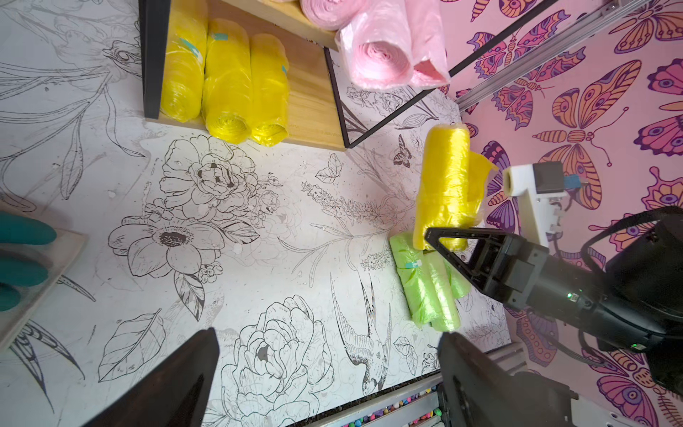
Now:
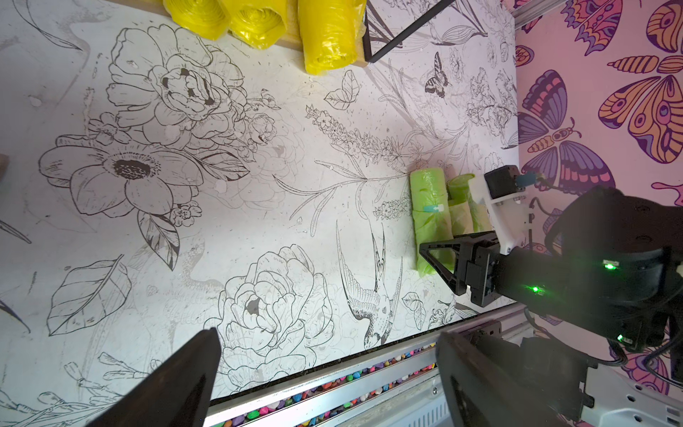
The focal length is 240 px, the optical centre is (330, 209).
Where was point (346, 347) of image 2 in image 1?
[346, 393]
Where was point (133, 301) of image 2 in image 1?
[166, 350]
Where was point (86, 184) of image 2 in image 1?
[139, 252]
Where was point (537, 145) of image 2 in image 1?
[495, 199]
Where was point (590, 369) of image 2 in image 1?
[573, 401]
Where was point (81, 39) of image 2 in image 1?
[146, 149]
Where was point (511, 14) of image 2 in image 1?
[455, 102]
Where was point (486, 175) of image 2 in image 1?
moved
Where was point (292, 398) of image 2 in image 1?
out of view
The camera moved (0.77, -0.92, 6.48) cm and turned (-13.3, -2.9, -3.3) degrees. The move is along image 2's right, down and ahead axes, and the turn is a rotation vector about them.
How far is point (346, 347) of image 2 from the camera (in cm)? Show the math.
Match in image 1: (346, 393)
Lens distortion: small, but non-square pixels can throw off triangulation
Depth ≈ 29.7 cm
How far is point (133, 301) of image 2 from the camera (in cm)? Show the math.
Match in image 1: (166, 350)
Lens distortion: small, but non-square pixels can throw off triangulation
Depth ≈ 18.8 cm
